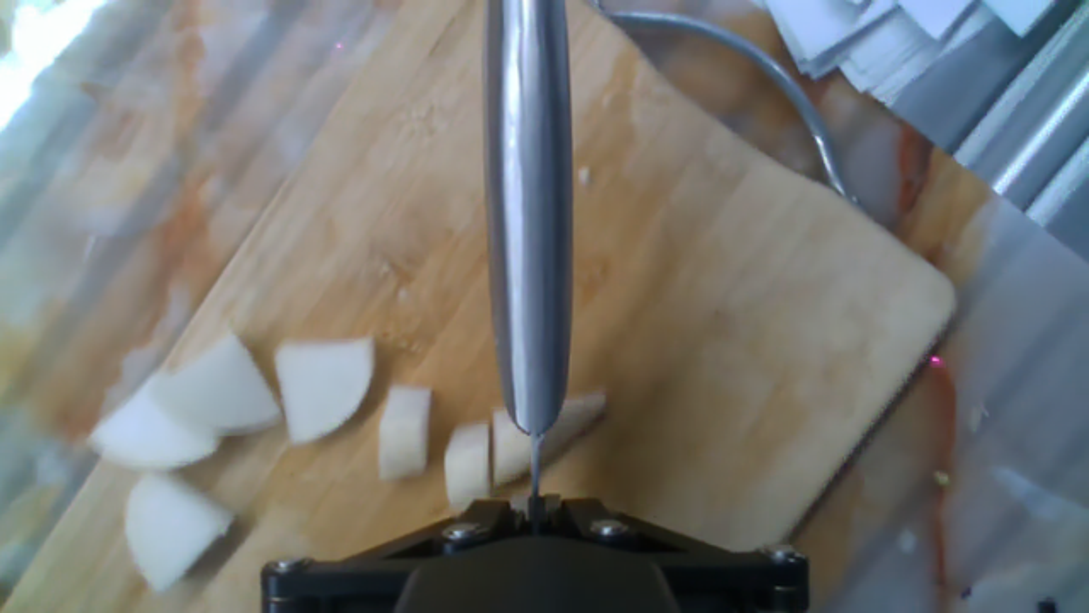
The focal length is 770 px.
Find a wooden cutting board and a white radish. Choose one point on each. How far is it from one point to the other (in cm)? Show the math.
Wooden cutting board: at (761, 314), depth ≈ 29.6 cm
White radish: at (324, 368), depth ≈ 28.5 cm
Difference across the image ≈ 16.6 cm
Depth difference = 29.6 − 28.5 = 1.1 cm
Straight-line distance = √(difference across the image² + depth difference²) = √(16.6² + 1.1²) = 16.6 cm
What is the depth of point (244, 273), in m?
0.287
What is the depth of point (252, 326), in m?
0.289
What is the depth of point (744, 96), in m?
0.299
